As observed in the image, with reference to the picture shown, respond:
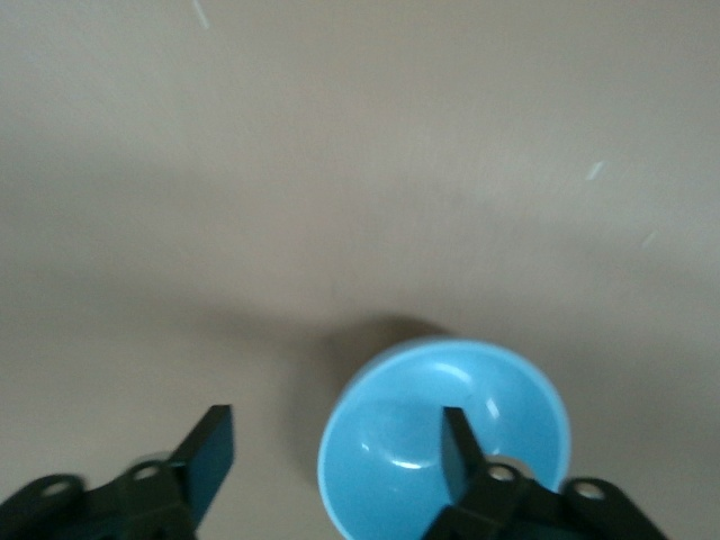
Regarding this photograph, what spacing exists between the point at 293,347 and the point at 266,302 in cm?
3.1

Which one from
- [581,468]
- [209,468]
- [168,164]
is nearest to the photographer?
[209,468]

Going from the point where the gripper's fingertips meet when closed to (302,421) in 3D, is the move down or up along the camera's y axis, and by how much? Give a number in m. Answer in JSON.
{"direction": "down", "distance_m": 0.027}

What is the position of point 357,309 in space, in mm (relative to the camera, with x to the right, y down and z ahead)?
(-4, 21, 258)

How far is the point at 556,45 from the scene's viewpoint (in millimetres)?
245

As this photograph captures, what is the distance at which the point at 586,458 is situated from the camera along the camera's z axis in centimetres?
29.4

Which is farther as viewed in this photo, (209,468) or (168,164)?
(168,164)

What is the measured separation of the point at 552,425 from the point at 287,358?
15.2 centimetres

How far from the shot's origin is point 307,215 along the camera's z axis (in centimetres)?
24.5

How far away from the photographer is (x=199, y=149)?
233mm

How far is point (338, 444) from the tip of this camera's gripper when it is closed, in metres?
0.072

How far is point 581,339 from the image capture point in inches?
10.94

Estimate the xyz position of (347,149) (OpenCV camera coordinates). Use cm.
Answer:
(-0.9, -7.0, 24.1)

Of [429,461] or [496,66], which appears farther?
[429,461]

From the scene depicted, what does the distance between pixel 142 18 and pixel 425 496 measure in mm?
304

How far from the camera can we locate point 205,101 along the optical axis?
0.229 metres

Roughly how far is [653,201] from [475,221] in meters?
0.115

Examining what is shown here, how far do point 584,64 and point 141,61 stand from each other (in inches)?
9.57

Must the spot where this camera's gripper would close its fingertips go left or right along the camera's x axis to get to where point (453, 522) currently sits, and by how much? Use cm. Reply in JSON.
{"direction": "right", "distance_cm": 2.8}

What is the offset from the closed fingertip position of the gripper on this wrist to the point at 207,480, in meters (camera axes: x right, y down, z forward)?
(-0.037, 0.000, -0.034)

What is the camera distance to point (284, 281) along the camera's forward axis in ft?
0.820

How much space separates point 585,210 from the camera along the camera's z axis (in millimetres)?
263

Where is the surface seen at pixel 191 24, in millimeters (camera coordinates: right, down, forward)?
(-88, -129, 222)

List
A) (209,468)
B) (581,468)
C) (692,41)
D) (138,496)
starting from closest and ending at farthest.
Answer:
(138,496) < (209,468) < (692,41) < (581,468)

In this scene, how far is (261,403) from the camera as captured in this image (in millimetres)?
261

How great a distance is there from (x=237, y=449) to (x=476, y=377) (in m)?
0.151

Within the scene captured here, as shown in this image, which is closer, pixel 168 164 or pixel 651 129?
pixel 168 164
